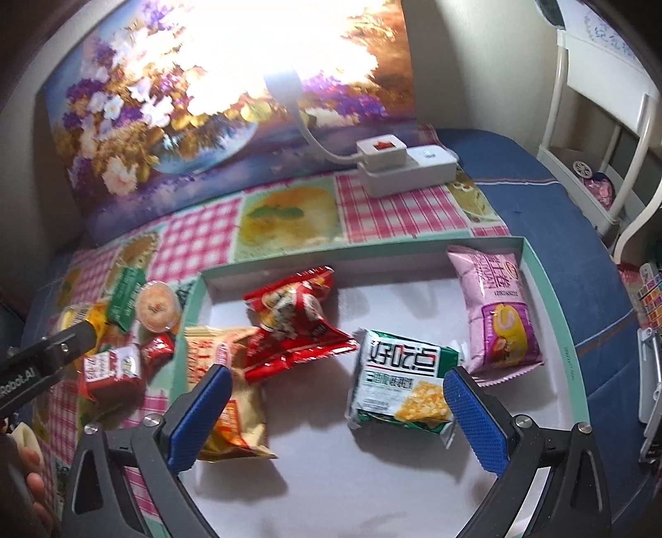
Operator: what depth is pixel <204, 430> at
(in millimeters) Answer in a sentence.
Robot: Relative to the camera, pixel <204, 430> sits at a depth of 76 millimeters.
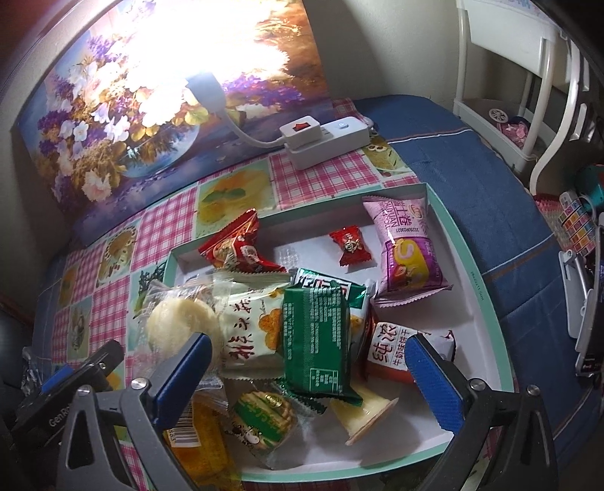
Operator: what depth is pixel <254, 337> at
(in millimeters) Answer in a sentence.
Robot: Relative to the camera, pixel <254, 337> sits at a depth of 165 millimeters.
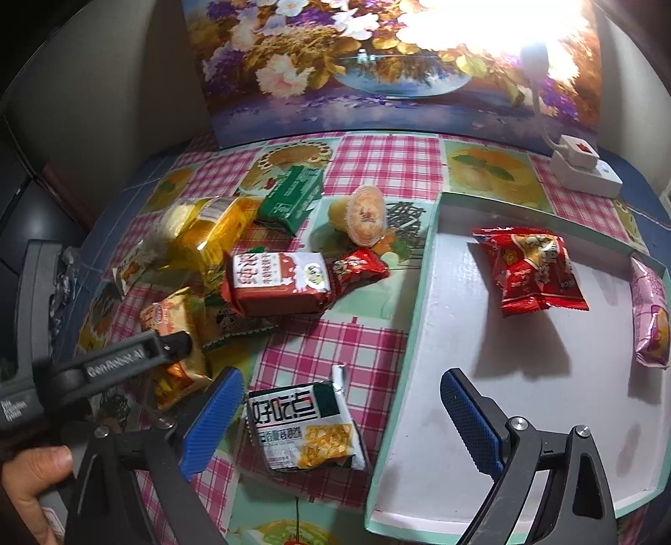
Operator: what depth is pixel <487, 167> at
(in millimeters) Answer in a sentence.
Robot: Relative to the camera, pixel <487, 167> sits at a depth of 224 millimeters.
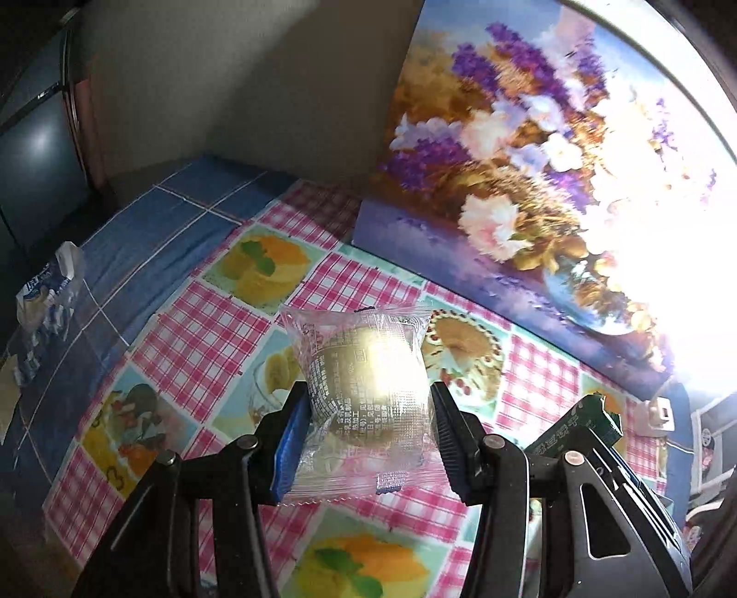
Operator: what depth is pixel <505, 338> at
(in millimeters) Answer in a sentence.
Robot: Relative to the camera, pixel <505, 338> sits at a depth of 312 millimeters.
